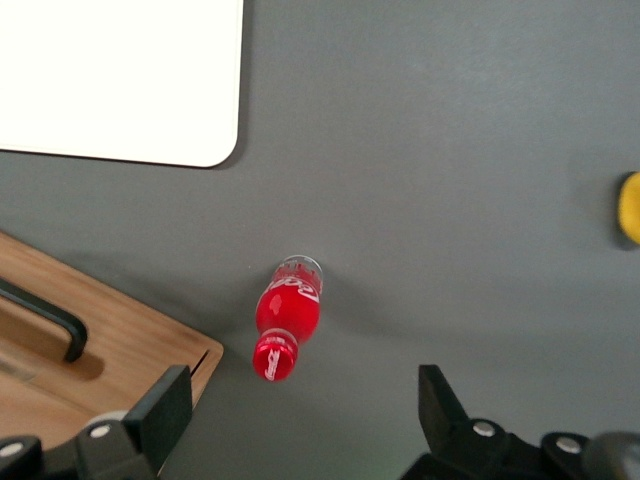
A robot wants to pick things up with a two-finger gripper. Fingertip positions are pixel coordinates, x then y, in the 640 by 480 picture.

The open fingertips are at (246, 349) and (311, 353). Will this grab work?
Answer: Yes

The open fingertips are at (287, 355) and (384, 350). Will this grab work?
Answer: No

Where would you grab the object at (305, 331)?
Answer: [[230, 332], [328, 331]]

